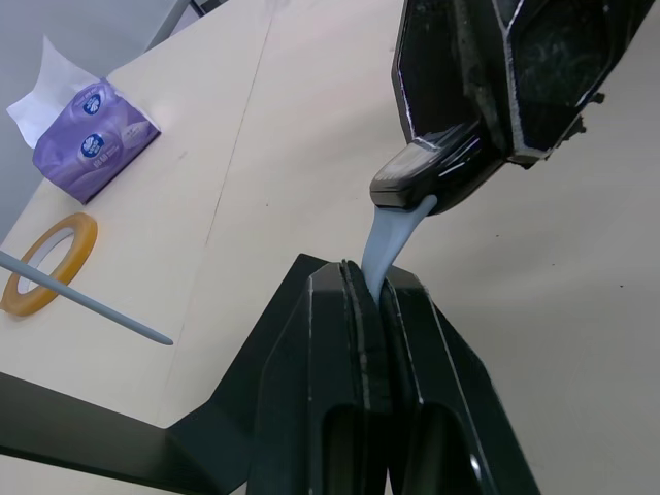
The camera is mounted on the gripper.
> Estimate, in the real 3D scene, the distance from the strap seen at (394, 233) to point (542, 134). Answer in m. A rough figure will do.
Straight line: 0.03 metres.
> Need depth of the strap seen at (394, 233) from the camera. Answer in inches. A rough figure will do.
It's 3 inches away.
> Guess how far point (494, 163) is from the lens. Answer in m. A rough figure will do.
Around 0.07 metres.
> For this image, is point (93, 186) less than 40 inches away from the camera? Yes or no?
yes
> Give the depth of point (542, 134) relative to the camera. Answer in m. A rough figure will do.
Its depth is about 0.06 metres.
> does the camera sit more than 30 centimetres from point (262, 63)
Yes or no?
yes
